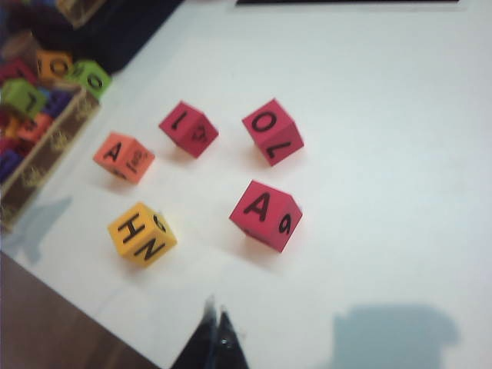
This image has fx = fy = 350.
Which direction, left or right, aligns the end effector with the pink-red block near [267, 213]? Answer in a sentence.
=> Compared with the jaws, the pink-red block near [267, 213] is off to the right.
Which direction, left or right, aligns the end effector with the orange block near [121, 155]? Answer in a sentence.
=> Compared with the jaws, the orange block near [121, 155] is off to the left.
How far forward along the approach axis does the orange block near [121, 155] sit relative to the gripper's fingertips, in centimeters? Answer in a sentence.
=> The forward distance from the fingertips along the tool axis to the orange block near [121, 155] is 35.9 cm.
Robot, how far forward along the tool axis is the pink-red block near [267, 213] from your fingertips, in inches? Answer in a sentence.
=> The along-axis distance from the fingertips to the pink-red block near [267, 213] works out to 8.7 in.
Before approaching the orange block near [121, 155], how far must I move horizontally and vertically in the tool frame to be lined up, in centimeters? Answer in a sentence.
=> The sideways and vertical offset from the gripper's axis to the orange block near [121, 155] is 17.3 cm to the left and 13.4 cm down.
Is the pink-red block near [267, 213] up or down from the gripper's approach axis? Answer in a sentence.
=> In the gripper frame, the vertical direction toward the pink-red block near [267, 213] is down.
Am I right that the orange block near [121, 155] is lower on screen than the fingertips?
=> No.
